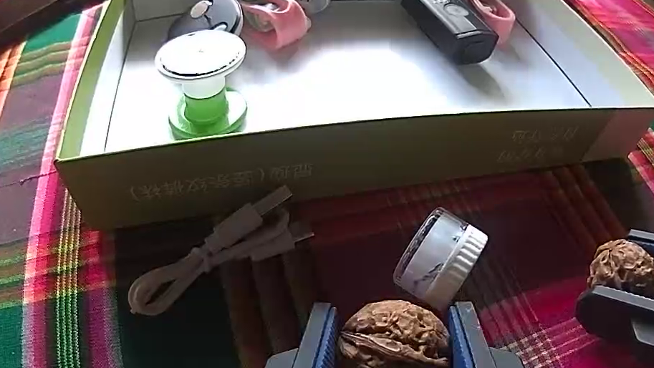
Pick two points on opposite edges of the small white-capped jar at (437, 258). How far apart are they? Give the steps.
Physical size ≈ 1.9 cm
Edge pixels: (409, 242), (467, 277)
Size in the image = √((467 − 409)² + (277 − 242)²) = 68 px
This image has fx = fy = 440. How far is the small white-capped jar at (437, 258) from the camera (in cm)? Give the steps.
Depth = focal length × physical size / size in the image = 440 × 1.9 / 68 = 12.3 cm
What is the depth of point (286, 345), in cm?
12.3
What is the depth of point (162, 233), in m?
0.136
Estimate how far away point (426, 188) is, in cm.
16.8
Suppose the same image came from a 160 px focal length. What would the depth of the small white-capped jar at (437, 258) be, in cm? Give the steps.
Depth = focal length × physical size / size in the image = 160 × 1.9 / 68 = 4.5 cm
